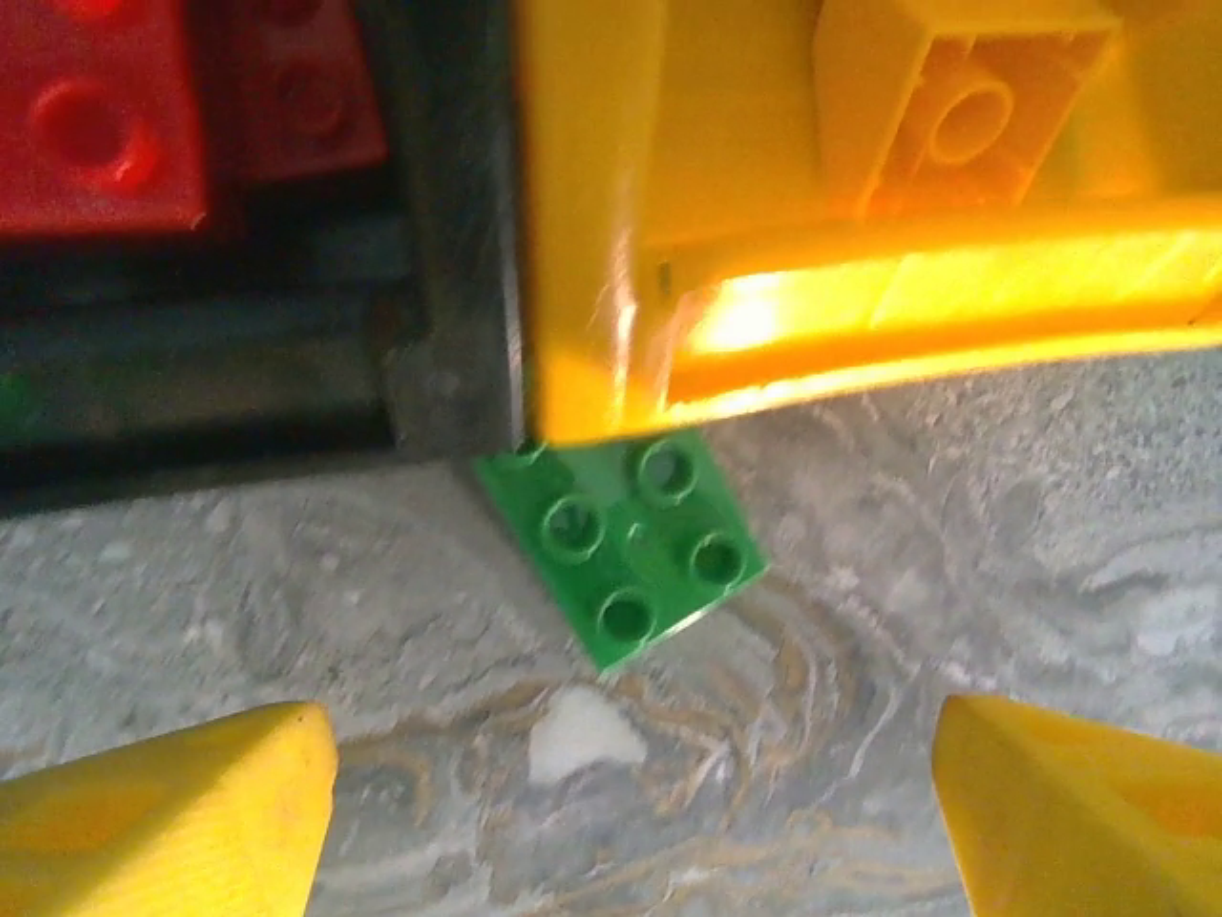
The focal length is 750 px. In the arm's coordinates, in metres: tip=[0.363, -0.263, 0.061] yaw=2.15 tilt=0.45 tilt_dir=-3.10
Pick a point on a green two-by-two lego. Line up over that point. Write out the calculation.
Green two-by-two lego: at (621, 547)
Spot straight below the gripper: (594, 678)
Gap right in the picture ≈ 0.004 m
Gap up in the picture ≈ 0.020 m
Picture right, in the arm's axes = (cos(yaw), sin(yaw)) = (cos(2.15), sin(2.15)) = (-0.547, 0.837)
Picture up, in the arm's axes = (-sin(yaw), cos(yaw)) = (-0.837, -0.547)
Move = gap right × picture right + gap up × picture up = 0.004 × (-0.547, 0.837) + 0.020 × (-0.837, -0.547) = (-0.019, -0.008) m
New position = tip + move = (0.363, -0.263) + (-0.019, -0.008) = (0.344, -0.271) m
Length of the move = √((-0.019)² + (-0.008)²) = 0.021 m
Lined up to begin with (within 0.02 m)? 0.021 ≥ 0.02, so no
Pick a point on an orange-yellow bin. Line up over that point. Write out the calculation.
Orange-yellow bin: at (573, 232)
Spot straight below the gripper: (594, 678)
Gap right in the picture ≈ -0.010 m
Gap up in the picture ≈ 0.057 m
Picture right, in the arm's axes = (cos(yaw), sin(yaw)) = (cos(2.15), sin(2.15)) = (-0.547, 0.837)
Picture up, in the arm's axes = (-sin(yaw), cos(yaw)) = (-0.837, -0.547)
Move = gap right × picture right + gap up × picture up = -0.010 × (-0.547, 0.837) + 0.057 × (-0.837, -0.547) = (-0.042, -0.040) m
New position = tip + move = (0.363, -0.263) + (-0.042, -0.040) = (0.321, -0.303) m
Length of the move = √((-0.042)² + (-0.040)²) = 0.058 m
Lined up to begin with (within 0.02 m)? 0.058 ≥ 0.02, so no
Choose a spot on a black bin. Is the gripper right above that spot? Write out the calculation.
Black bin: at (438, 209)
Spot straight below the gripper: (594, 678)
Gap right in the picture ≈ -0.022 m
Gap up in the picture ≈ 0.059 m
Picture right, in the arm's axes = (cos(yaw), sin(yaw)) = (cos(2.15), sin(2.15)) = (-0.547, 0.837)
Picture up, in the arm's axes = (-sin(yaw), cos(yaw)) = (-0.837, -0.547)
Move = gap right × picture right + gap up × picture up = -0.022 × (-0.547, 0.837) + 0.059 × (-0.837, -0.547) = (-0.037, -0.051) m
New position = tip + move = (0.363, -0.263) + (-0.037, -0.051) = (0.326, -0.314) m
Length of the move = √((-0.037)² + (-0.051)²) = 0.063 m
Lined up (within 0.02 m)? 0.063 ≥ 0.02, so no
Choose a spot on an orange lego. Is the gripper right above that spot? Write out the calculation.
Orange lego: at (965, 96)
Spot straight below the gripper: (594, 678)
Gap right in the picture ≈ 0.053 m
Gap up in the picture ≈ 0.087 m
Picture right, in the arm's axes = (cos(yaw), sin(yaw)) = (cos(2.15), sin(2.15)) = (-0.547, 0.837)
Picture up, in the arm's axes = (-sin(yaw), cos(yaw)) = (-0.837, -0.547)
Move = gap right × picture right + gap up × picture up = 0.053 × (-0.547, 0.837) + 0.087 × (-0.837, -0.547) = (-0.102, -0.003) m
New position = tip + move = (0.363, -0.263) + (-0.102, -0.003) = (0.261, -0.266) m
Length of the move = √((-0.102)² + (-0.003)²) = 0.102 m
Lined up (within 0.02 m)? 0.102 ≥ 0.02, so no
